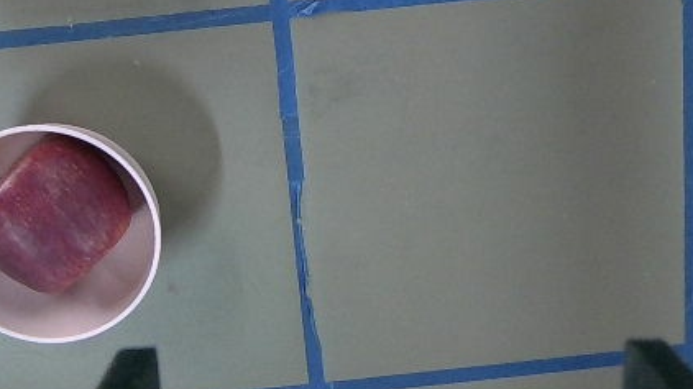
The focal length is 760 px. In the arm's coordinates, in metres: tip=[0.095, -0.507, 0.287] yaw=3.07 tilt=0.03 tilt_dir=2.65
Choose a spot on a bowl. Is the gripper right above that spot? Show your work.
Bowl: at (69, 315)
Spot straight below the gripper: (340, 131)
Gap right in the image ≈ -0.150 m
Gap up in the image ≈ -0.091 m
Image right, in the arm's axes = (cos(yaw), sin(yaw)) = (cos(3.07), sin(3.07)) = (-0.997, 0.072)
Image up, in the arm's axes = (-sin(yaw), cos(yaw)) = (-0.072, -0.997)
Move = gap right · image right + gap up · image up = -0.150 · (-0.997, 0.072) + (-0.091) · (-0.072, -0.997) = (0.156, 0.080) m
Goal = tip + move = (0.095, -0.507) + (0.156, 0.080) = (0.251, -0.427) m
Distance to move = √(0.156² + 0.080²) = 0.175 m
Lined up (within 0.02 m)? 0.175 ≥ 0.02, so no
